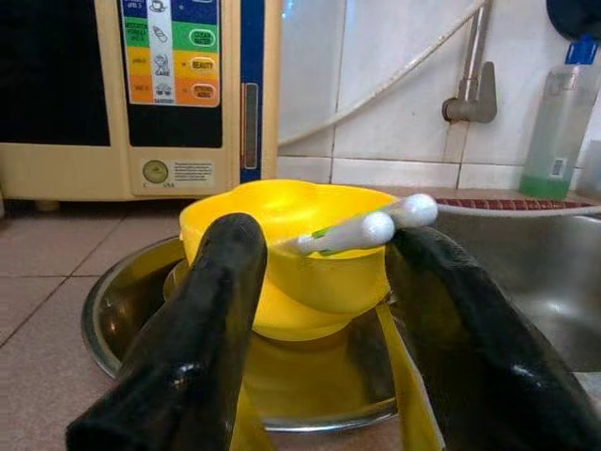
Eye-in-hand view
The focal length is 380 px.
When you look at this picture and think about how far things are from the camera, which would you say is nearer, pixel 465,331 or pixel 300,158?
Pixel 465,331.
Is pixel 48,59 set back farther from the camera than pixel 30,419? Answer yes or no.
Yes.
Pixel 64,98 is how far from the camera, in cm?
27.3 cm.
the camera and pixel 417,77 less than 30 cm apart? Answer yes or no.
No.
What's the camera depth reading for pixel 168,125, in cm?
29.5 cm.
Distance from pixel 48,59 to pixel 300,158, in cm?
29.2 cm.
